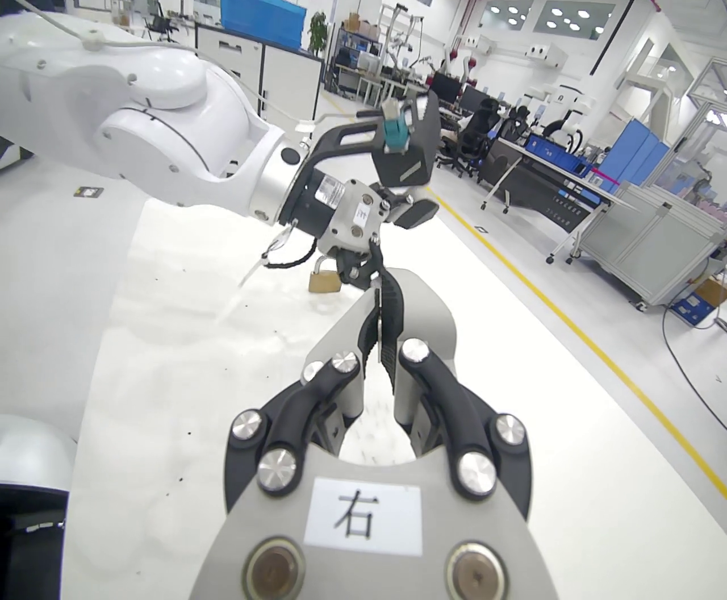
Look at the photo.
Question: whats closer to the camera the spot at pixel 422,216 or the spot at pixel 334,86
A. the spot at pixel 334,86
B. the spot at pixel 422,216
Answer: B

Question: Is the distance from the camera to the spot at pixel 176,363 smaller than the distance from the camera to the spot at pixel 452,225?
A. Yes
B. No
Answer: A

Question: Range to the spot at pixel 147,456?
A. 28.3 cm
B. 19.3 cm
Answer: B

